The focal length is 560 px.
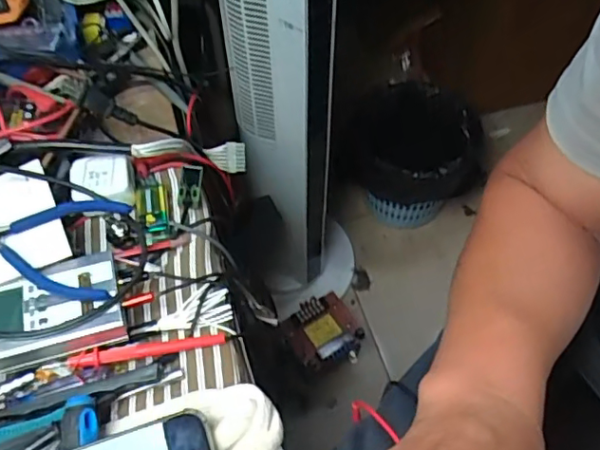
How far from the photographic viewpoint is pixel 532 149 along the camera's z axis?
1.286 ft

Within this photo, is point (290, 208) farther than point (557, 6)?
No

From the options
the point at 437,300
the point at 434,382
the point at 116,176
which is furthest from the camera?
the point at 437,300

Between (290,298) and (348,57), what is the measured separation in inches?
21.95

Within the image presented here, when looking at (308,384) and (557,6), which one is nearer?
(308,384)

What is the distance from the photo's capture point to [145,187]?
0.47m

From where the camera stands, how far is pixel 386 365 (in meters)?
1.10

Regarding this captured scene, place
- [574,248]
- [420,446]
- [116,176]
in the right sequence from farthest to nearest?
[116,176] → [574,248] → [420,446]

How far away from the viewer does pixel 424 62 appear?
1.60 m

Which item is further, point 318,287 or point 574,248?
point 318,287

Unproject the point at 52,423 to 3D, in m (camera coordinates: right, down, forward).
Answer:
(-0.161, 0.130, 0.367)

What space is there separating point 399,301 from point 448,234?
0.642ft

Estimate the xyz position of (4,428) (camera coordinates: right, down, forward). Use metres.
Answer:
(-0.192, 0.132, 0.365)

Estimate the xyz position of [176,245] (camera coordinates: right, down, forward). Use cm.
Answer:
(-10.1, 1.7, 45.7)

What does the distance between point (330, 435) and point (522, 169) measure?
0.76 metres

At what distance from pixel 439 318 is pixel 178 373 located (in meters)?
0.82

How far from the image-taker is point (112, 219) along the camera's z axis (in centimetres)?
45.2

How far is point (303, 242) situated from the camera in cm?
101.7

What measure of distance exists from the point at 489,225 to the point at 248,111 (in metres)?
0.52

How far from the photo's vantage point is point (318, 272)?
1175 millimetres

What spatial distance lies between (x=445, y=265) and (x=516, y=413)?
95.0 cm

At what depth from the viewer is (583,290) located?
1.160ft

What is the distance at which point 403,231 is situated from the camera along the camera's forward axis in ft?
4.06
